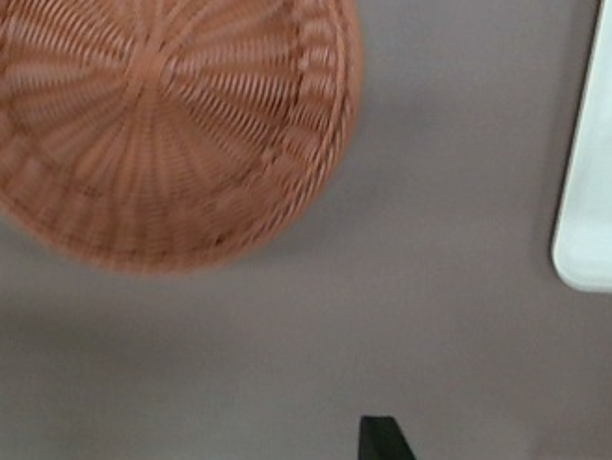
Question: Tell me the distance from the viewpoint to the surface at (220, 84). In inches, please. No need to be exact.
Answer: I'd say 21 in.

Question: What is the distance between the surface at (66, 431) and the surface at (309, 181), measured point to point in inches? No need to be exact.
Answer: I'd say 13 in.

Question: the surface at (66, 431) further from lens than the surface at (309, 181)
Reply YES or NO.
Answer: YES

Question: Where along the depth axis is the surface at (566, 354), counting from the camera in inches? No need to be exact.
Answer: Around 25 in.

Question: What's the z-distance of the surface at (594, 453) from the camera in inches? No need to be exact.
Answer: It's about 27 in away.

Question: What depth does the camera see the surface at (36, 53) at in inches? No need to be exact.
Answer: About 20 in.

Question: What's the distance from my viewpoint to the surface at (166, 101) in inches? No need to be exact.
Answer: Depth: 21 in.

Question: The surface at (566, 354) from the surface at (166, 101), distance in inches? No need to be exact.
Answer: Around 16 in, point to point.

